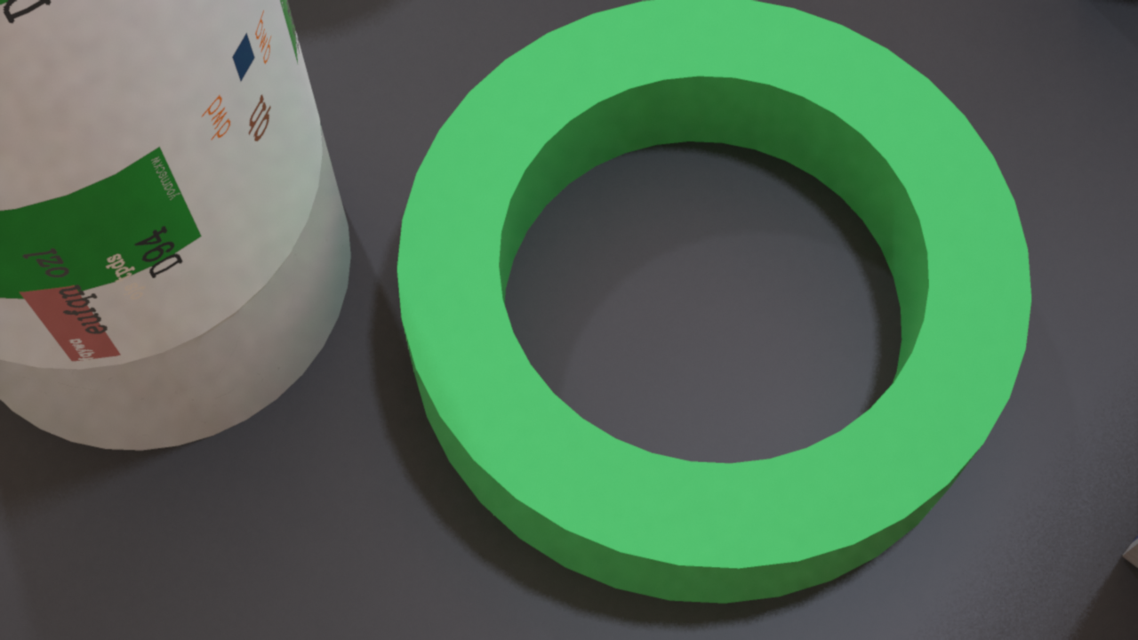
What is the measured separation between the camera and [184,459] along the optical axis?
0.936ft

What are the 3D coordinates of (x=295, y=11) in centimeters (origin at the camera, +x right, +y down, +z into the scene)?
(-5.7, -6.4, 32.5)

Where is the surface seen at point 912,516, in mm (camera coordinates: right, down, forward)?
(58, 33, 263)

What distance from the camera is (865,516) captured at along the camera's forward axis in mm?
257

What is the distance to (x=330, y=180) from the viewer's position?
27.5 cm

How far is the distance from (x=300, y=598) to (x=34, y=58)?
127mm

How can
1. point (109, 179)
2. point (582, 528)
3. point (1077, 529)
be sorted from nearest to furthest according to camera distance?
point (109, 179), point (582, 528), point (1077, 529)

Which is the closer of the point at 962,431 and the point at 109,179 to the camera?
the point at 109,179

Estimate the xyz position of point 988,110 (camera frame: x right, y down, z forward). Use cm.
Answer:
(8.5, -4.2, 31.6)

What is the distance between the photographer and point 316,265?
0.898 feet

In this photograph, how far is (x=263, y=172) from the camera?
0.767 ft

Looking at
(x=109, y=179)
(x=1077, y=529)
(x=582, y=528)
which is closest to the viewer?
(x=109, y=179)

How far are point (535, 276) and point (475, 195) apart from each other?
27 millimetres

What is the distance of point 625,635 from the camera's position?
0.895 ft

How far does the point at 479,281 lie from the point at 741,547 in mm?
65

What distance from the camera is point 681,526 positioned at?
0.839ft

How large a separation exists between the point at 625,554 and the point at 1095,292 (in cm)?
11.1

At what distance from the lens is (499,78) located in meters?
0.290

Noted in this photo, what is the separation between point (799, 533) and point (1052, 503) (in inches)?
2.24

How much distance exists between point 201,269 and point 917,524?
0.134 meters

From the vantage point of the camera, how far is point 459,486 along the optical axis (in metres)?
0.284

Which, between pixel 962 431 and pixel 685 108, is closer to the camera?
pixel 962 431
